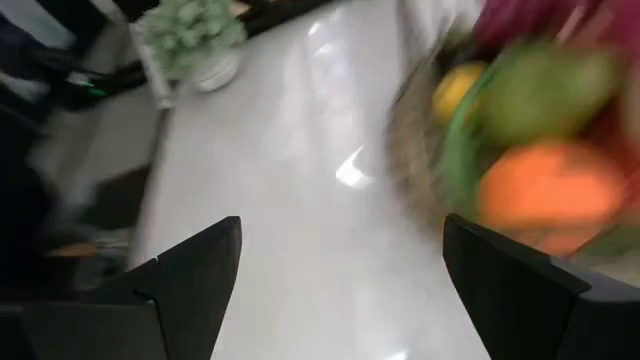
1. As a diptych made by cutting this image in two, which panel shows the yellow lemon, left or right?
right
2. If this photo were printed and then turned round through a full circle, which side would the pear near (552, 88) be on, left or right?
right
